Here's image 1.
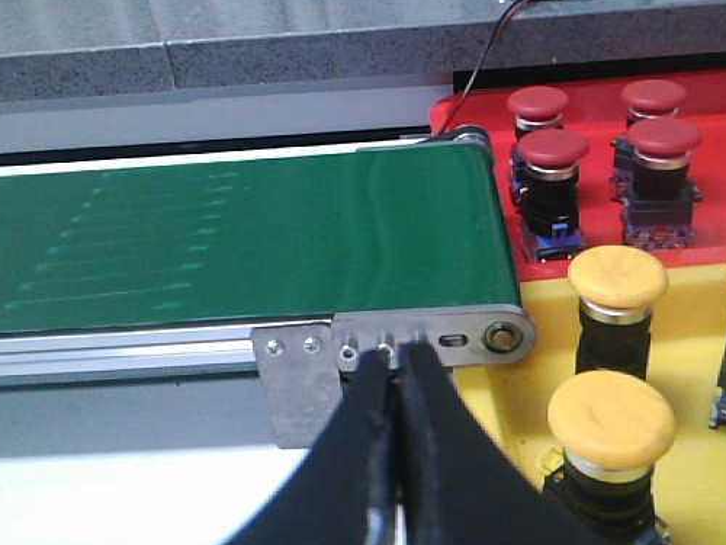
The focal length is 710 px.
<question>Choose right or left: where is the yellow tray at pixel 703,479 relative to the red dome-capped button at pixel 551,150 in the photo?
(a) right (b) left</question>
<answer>(a) right</answer>
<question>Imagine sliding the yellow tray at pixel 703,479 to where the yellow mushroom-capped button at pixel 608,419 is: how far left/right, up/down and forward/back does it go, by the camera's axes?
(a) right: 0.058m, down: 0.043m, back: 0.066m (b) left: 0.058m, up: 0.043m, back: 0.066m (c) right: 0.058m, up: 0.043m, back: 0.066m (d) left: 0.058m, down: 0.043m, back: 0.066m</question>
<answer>(b) left: 0.058m, up: 0.043m, back: 0.066m</answer>
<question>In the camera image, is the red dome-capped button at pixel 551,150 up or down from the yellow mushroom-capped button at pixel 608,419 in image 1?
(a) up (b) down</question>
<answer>(a) up</answer>
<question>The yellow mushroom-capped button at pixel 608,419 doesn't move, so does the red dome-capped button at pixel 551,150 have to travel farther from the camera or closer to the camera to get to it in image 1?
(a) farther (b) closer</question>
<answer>(b) closer</answer>
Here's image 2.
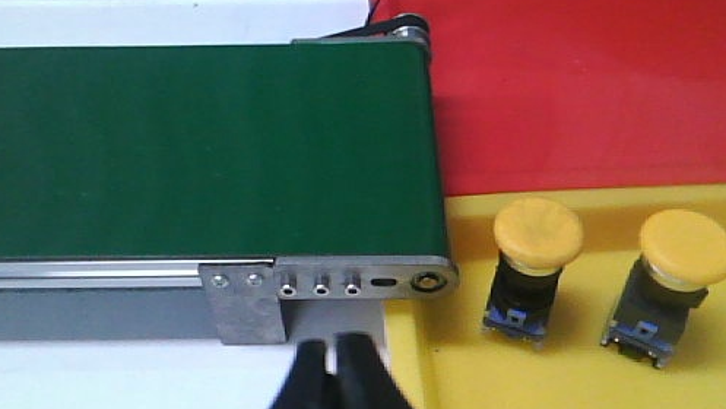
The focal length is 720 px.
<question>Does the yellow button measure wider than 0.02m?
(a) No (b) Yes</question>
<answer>(b) Yes</answer>
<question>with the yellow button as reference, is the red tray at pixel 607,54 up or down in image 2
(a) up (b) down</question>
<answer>(a) up</answer>
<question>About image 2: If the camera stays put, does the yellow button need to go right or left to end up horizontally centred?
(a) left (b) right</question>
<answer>(a) left</answer>
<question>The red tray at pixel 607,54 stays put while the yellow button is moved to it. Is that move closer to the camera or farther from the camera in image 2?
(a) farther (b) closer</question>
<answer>(a) farther</answer>
